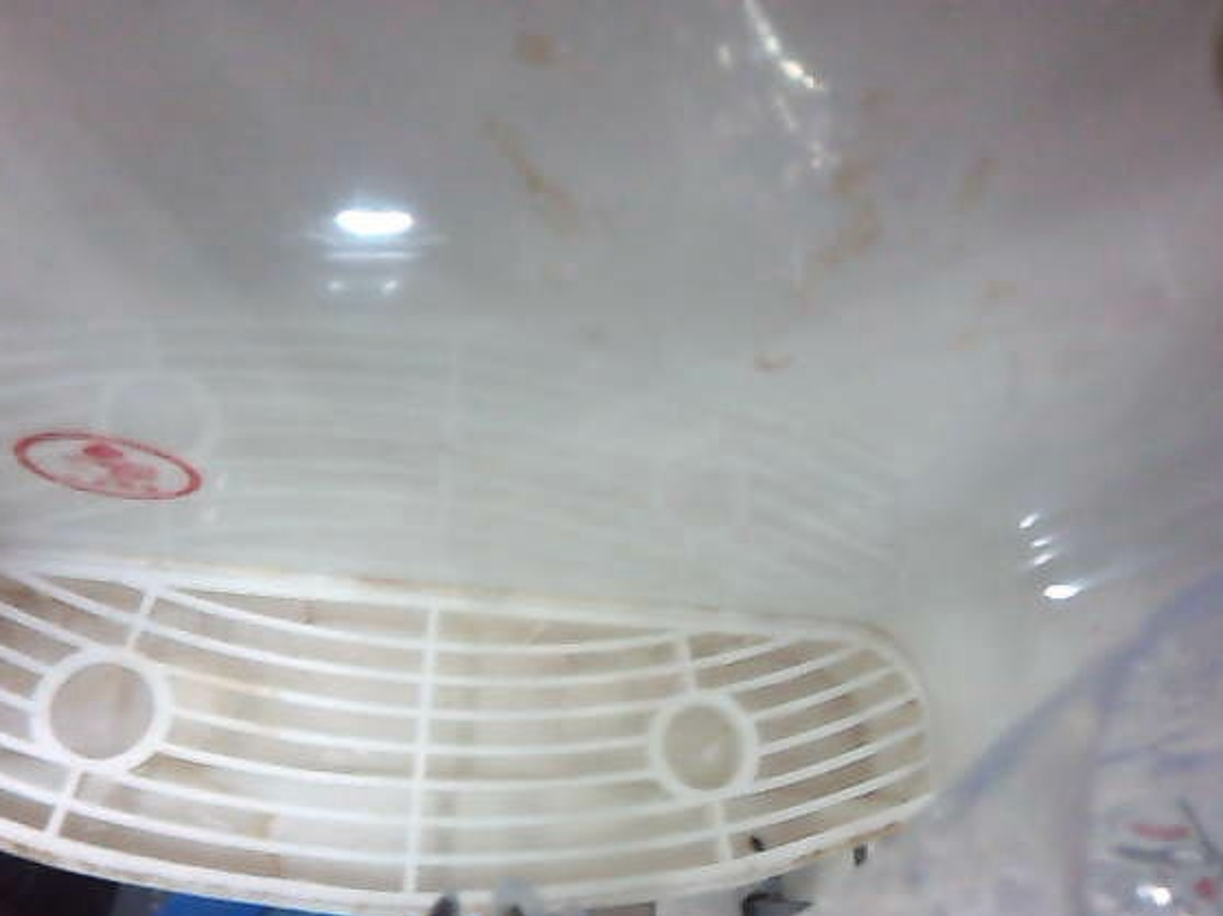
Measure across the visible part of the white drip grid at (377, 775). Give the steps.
Actual size ≈ 6.4 cm
Opposite edges: (365, 915), (395, 586)
Size in pixels = √((395 − 365)² + (915 − 586)²) = 330 px
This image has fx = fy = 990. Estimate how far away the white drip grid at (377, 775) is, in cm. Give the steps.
Distance from the camera = focal length × actual size ÷ size in pixels = 990 × 6.4 ÷ 330 = 19.2 cm
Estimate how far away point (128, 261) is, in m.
0.102
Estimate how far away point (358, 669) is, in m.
0.204
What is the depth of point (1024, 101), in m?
0.075
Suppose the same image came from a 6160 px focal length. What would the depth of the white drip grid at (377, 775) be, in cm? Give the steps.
Distance from the camera = focal length × actual size ÷ size in pixels = 6160 × 6.4 ÷ 330 = 119.5 cm
